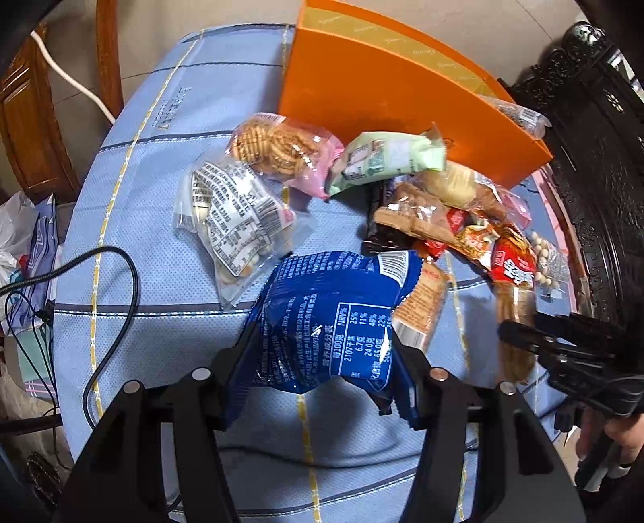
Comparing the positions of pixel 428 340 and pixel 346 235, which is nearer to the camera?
pixel 428 340

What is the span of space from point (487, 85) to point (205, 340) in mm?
533

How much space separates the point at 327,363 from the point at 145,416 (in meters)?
0.07

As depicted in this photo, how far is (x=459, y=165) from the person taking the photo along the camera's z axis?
0.624ft

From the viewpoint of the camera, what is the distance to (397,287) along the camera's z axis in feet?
0.33

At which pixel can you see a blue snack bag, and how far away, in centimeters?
[334, 314], 9.3 centimeters

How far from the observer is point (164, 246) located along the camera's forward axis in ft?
0.52

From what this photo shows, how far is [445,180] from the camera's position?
0.641 feet

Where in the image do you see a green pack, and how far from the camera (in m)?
[387,161], 0.152 m

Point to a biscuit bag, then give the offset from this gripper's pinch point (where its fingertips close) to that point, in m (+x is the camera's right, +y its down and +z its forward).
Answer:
(274, 149), offset (-0.033, -0.122, 0.038)

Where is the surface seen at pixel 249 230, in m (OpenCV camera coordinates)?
(-0.041, -0.021, 0.142)

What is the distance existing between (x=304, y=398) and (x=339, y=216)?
14.3 centimetres

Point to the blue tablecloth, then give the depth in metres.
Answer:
[161,201], 0.167 metres

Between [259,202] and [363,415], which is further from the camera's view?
[363,415]

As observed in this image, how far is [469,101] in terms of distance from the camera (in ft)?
0.50

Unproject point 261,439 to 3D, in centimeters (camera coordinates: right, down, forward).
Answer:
(-3.9, 11.7, 13.4)

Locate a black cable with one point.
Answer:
(137,285)

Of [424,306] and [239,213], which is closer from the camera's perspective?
[239,213]

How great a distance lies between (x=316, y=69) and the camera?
0.14 metres

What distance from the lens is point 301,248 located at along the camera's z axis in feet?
0.61

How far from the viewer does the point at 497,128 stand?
173 millimetres

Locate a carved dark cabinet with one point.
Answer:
(596,121)
